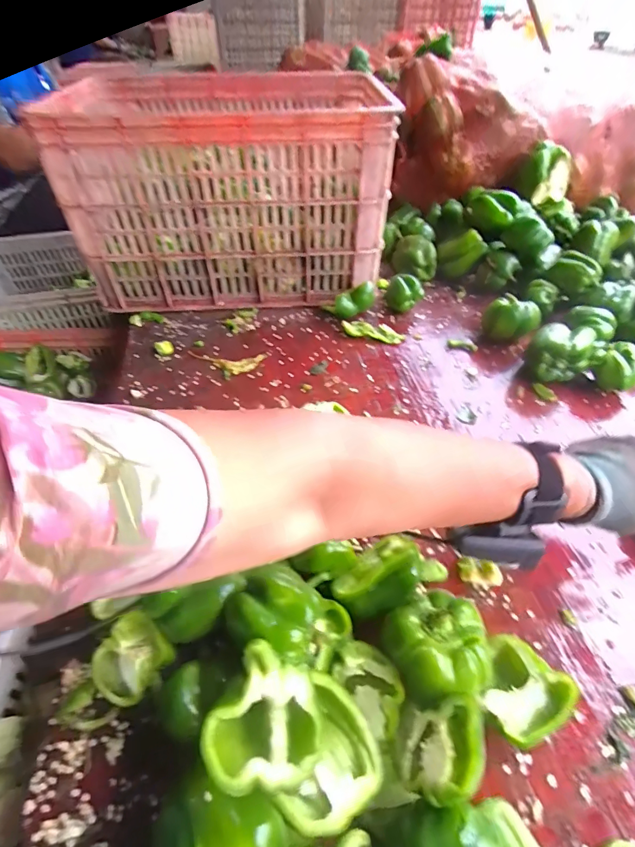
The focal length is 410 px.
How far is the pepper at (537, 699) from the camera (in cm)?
32.2
